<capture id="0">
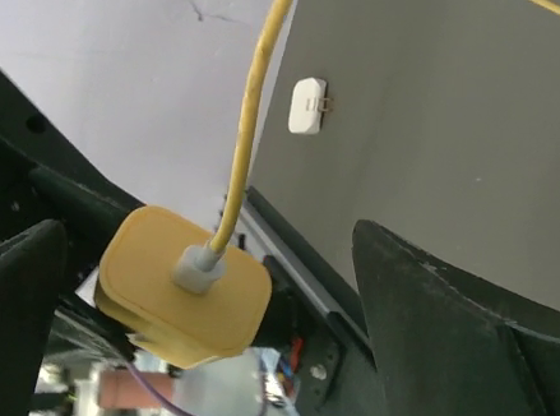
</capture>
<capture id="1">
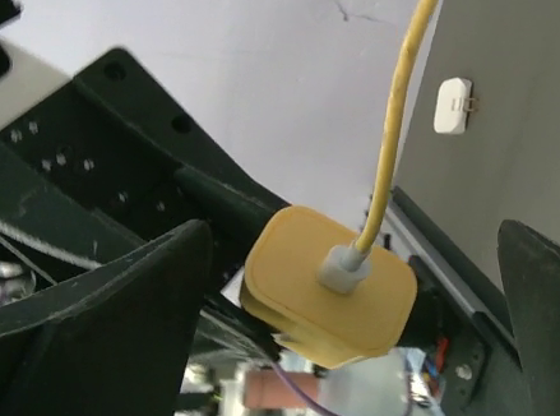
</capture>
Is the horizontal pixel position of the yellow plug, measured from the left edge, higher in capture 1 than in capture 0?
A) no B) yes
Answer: B
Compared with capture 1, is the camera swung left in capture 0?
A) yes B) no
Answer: B
